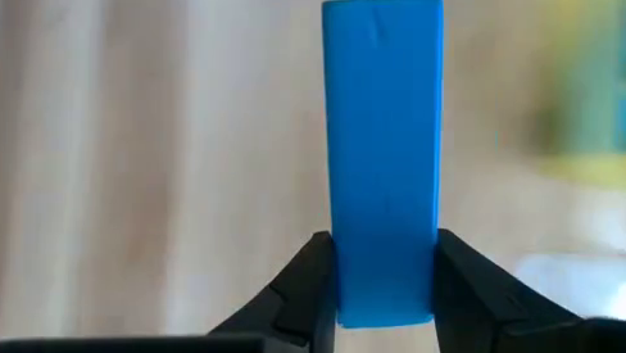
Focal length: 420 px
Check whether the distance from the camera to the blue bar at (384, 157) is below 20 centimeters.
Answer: yes
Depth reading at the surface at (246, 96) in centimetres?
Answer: 21.7 centimeters
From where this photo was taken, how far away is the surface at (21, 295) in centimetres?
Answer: 20.0 centimeters
